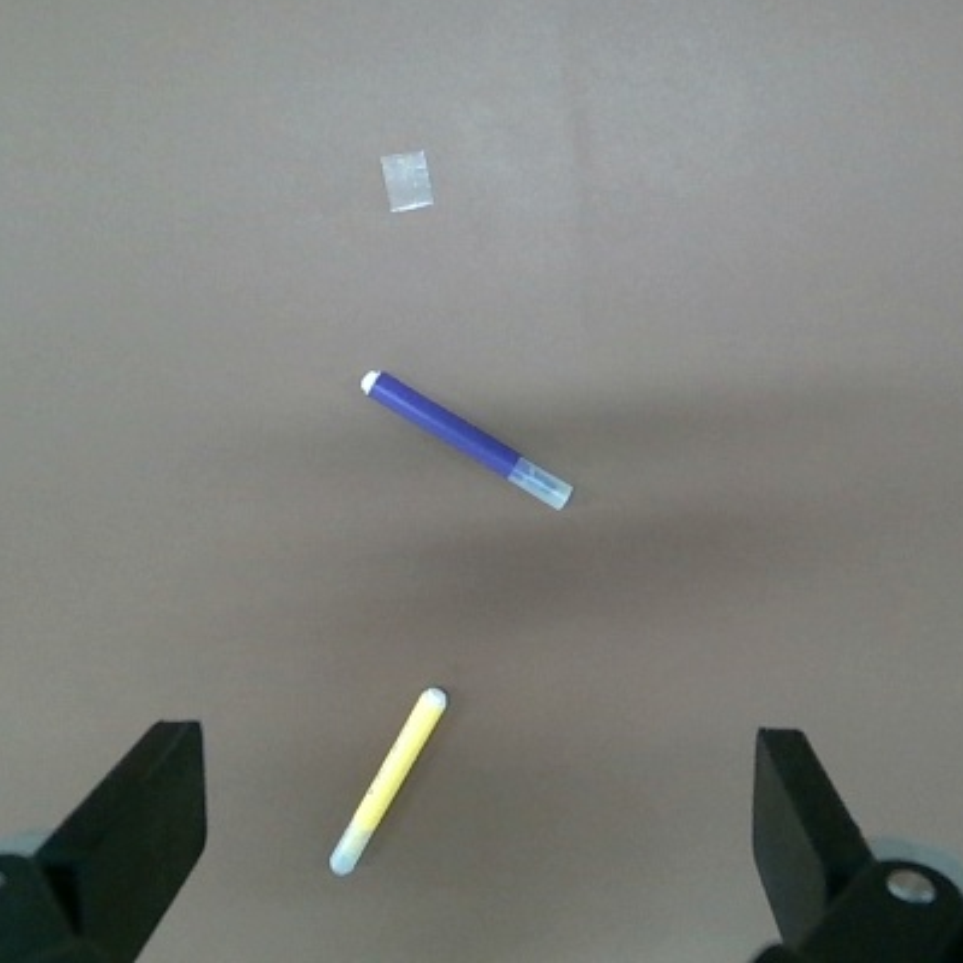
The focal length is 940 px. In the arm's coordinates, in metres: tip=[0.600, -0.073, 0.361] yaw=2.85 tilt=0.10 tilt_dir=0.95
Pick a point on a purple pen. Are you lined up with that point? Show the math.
Purple pen: pixel (381, 386)
Where the gripper would land: (544, 388)
Offset right in the image ≈ -0.092 m
Offset up in the image ≈ 0.004 m
Image right, in the arm's axes = (cos(yaw), sin(yaw)) = (cos(2.85), sin(2.85)) = (-0.958, 0.287)
Image up, in the arm's axes = (-sin(yaw), cos(yaw)) = (-0.287, -0.958)
Move = offset right * image right + offset up * image up = -0.092 * (-0.958, 0.287) + 0.004 * (-0.287, -0.958) = (0.087, -0.030) m
New position = tip + move = (0.600, -0.073) + (0.087, -0.030) = (0.687, -0.103) m
Length of the move = sqrt(0.087^2 + (-0.030)^2) = 0.092 m
Lined up (within 0.02 m)? 0.092 >= 0.02, so no
